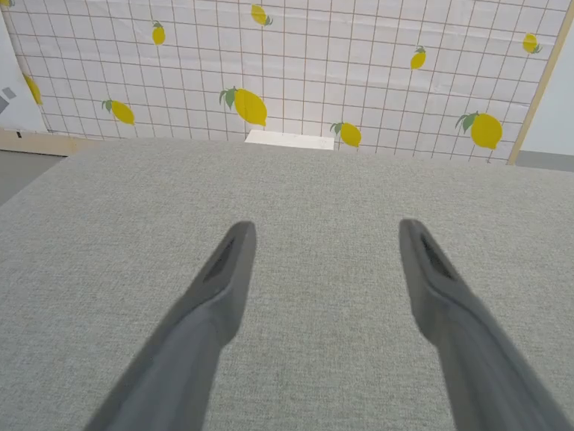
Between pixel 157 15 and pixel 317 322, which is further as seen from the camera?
pixel 157 15

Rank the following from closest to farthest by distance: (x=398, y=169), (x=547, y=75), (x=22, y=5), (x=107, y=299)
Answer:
(x=107, y=299)
(x=398, y=169)
(x=547, y=75)
(x=22, y=5)

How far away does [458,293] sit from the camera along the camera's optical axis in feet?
0.300

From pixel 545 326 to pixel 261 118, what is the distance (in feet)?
2.701

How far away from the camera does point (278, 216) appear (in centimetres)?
31.8

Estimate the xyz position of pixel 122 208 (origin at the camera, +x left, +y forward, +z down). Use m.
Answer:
(0.146, 0.332, -0.007)

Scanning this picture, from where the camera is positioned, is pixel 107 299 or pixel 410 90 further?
pixel 410 90

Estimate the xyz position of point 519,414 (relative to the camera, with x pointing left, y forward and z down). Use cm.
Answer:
(-4.3, 6.4, 3.7)

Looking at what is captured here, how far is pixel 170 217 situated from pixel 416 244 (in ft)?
0.821

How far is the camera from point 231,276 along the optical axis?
9.3 centimetres

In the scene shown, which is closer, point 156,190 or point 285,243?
point 285,243

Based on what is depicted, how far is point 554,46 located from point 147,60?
3.076ft

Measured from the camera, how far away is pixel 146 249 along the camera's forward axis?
0.286 metres

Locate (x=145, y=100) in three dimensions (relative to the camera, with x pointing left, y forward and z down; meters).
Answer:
(0.364, 0.960, -0.299)

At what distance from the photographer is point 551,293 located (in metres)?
0.247

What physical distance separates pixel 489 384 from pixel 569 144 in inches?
50.97

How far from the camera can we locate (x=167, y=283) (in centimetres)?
25.9

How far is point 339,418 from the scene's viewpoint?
18.7cm

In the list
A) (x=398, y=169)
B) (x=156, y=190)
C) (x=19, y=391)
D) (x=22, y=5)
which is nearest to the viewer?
(x=19, y=391)

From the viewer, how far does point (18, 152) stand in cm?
114.4

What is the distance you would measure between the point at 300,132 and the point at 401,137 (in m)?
0.261

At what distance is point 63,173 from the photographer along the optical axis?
389 millimetres

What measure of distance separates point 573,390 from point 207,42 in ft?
2.932
